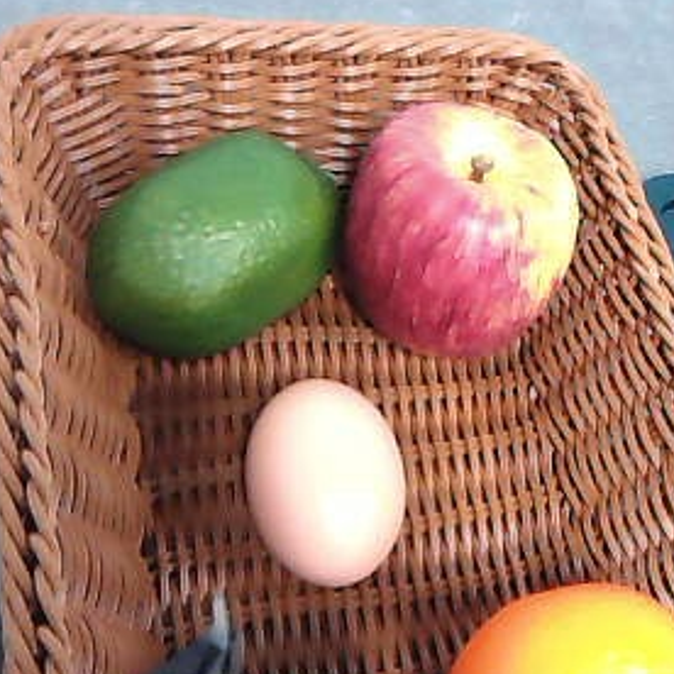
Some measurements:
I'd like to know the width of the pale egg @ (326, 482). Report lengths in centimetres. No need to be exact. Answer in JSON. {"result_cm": 4}
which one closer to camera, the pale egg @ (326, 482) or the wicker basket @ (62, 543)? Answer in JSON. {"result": "wicker basket"}
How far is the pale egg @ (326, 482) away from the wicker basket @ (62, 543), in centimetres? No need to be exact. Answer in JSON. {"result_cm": 7}
